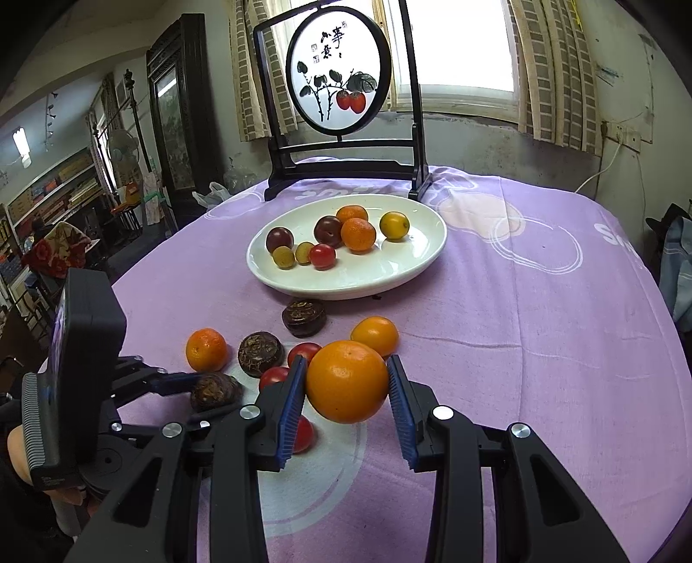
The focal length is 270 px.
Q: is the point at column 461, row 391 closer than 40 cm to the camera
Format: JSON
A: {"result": true}
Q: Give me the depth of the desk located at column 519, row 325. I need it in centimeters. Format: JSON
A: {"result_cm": 21.6}
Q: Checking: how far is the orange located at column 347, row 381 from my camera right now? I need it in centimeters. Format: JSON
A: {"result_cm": 10.6}
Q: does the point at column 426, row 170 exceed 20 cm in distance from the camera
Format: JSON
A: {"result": true}
